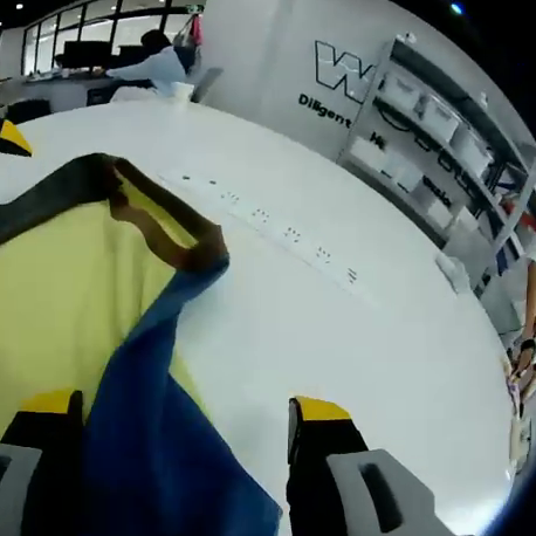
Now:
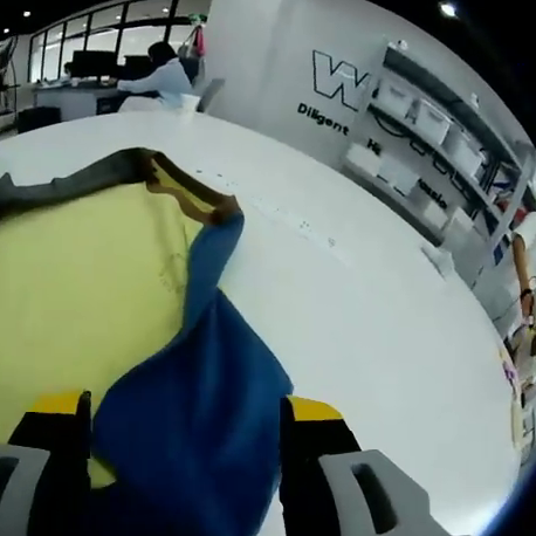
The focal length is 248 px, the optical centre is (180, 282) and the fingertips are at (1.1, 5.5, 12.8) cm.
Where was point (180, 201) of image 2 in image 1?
[146, 234]
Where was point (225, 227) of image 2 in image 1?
[202, 277]
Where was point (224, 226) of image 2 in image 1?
[201, 275]
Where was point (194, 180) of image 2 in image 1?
[172, 198]
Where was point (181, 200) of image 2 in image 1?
[149, 231]
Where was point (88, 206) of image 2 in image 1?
[33, 240]
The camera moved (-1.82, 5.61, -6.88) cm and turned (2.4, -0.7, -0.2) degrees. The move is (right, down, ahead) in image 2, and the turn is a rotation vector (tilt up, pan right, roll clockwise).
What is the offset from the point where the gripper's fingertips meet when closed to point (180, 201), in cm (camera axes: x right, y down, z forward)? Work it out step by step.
Match in image 1: (146, 234)
Lens distortion: small
Without the rotation = (146, 234) rotated by (-2.4, 0.7, 0.2) degrees = (149, 245)
Parallax in y = 245 - 201 = 44 px
Pixels from centre = 245 - 282 = -37 px
Depth = (focal length · move down - pixels from centre · move ahead) / parallax = (248 · 5.61 - (-37) · (-6.88)) / 44 = (1391.28 - 254.56) / 44 = 1136.72 / 44 = 25.8 cm
Right of the camera ≈ 0.0 cm
Down from the camera ≈ -8.8 cm
From the fingertips = (right, down, depth) - fingertips = (0.0, -8.8, 25.8) - (1.1, 5.5, 12.8) = (-1.1, -14.3, 13.0) cm
Between the fingers? no
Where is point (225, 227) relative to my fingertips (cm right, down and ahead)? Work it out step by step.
Match in image 1: (202, 277)
Lens distortion: small
Without the rotation = (202, 277) rotated by (-2.4, 0.7, 0.2) degrees = (205, 287)
Parallax in y = 287 - 227 = 60 px
Pixels from centre = 287 - 282 = 5 px
Depth = (focal length · move down - pixels from centre · move ahead) / parallax = (248 · 5.61 - 5 · (-6.88)) / 60 = (1391.28 - (-34.4)) / 60 = 1425.68 / 60 = 23.8 cm
Right of the camera ≈ 4.4 cm
Down from the camera ≈ -5.4 cm
From the fingertips = (right, down, depth) - fingertips = (4.4, -5.4, 23.8) - (1.1, 5.5, 12.8) = (3.3, -10.9, 11.0) cm
Between the fingers? no
